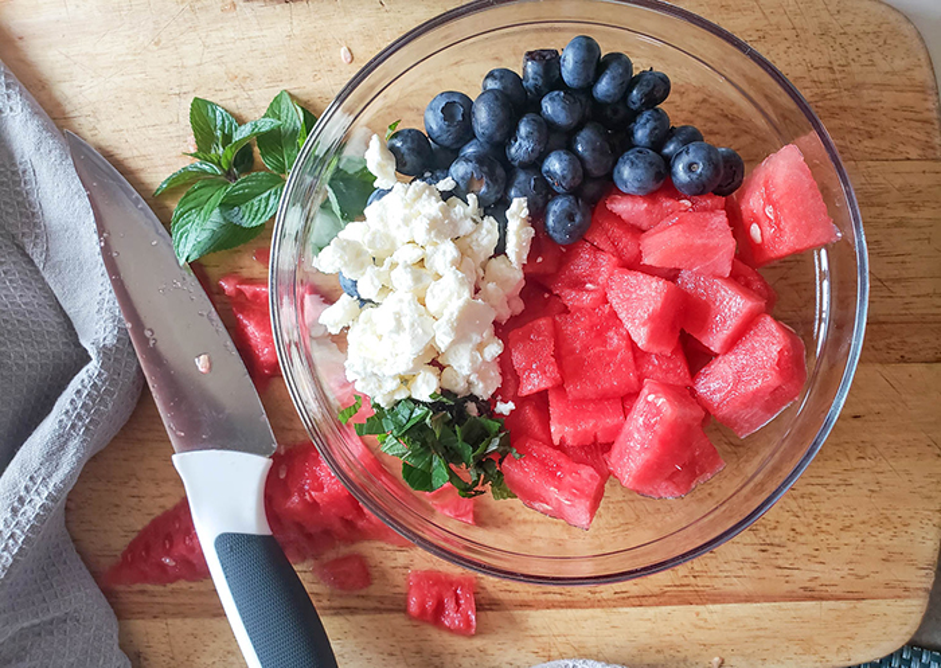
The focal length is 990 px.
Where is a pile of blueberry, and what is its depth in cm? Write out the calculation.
Position in the image: (562, 140)
Edge pixels: (390, 137), (737, 153)
Size in the image = √((737 − 390)² + (153 − 137)²) = 347 px
Real size ≈ 11.7 cm
Distance = focal length × real size / size in the image = 990 × 11.7 / 347 = 33.4 cm
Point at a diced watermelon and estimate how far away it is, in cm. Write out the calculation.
Position in the image: (754, 377)
Edge pixels: (715, 418), (795, 334)
Size in the image = √((795 − 715)² + (418 − 334)²) = 116 px
Real size ≈ 3.9 cm
Distance = focal length × real size / size in the image = 990 × 3.9 / 116 = 33.3 cm
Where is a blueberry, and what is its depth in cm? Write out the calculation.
Position in the image: (640, 171)
Edge pixels: (615, 179), (666, 164)
Size in the image = √((666 − 615)² + (179 − 164)²) = 53 px
Real size ≈ 1.8 cm
Distance = focal length × real size / size in the image = 990 × 1.8 / 53 = 33.6 cm
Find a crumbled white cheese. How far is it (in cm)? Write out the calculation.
Position in the image: (425, 289)
Edge pixels: (417, 397), (436, 184)
Size in the image = √((436 − 417)² + (397 − 184)²) = 214 px
Real size ≈ 7.1 cm
Distance = focal length × real size / size in the image = 990 × 7.1 / 214 = 32.8 cm
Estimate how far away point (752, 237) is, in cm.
33.8
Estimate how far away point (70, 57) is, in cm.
39.1
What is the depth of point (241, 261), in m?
0.389
